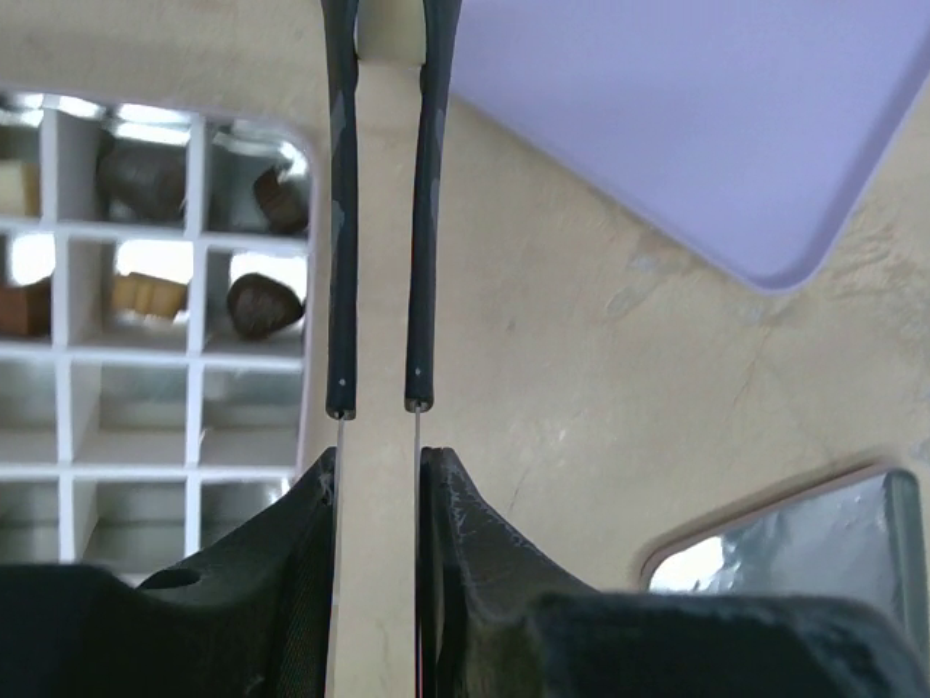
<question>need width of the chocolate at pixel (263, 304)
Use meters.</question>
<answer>~0.028 m</answer>
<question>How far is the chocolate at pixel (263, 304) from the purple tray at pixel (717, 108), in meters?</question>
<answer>~0.247 m</answer>
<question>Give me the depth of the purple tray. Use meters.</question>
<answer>~0.318 m</answer>
